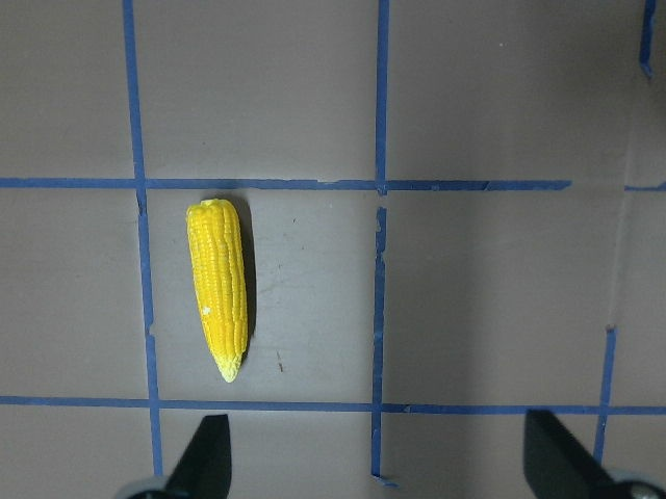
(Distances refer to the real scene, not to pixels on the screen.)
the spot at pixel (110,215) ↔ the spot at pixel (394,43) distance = 0.33 m.
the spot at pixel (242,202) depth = 0.48 m.
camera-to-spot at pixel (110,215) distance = 0.49 m.
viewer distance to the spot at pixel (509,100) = 0.46 m.
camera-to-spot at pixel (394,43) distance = 0.45 m.
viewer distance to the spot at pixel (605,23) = 0.44 m.
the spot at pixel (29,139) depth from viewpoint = 0.47 m.
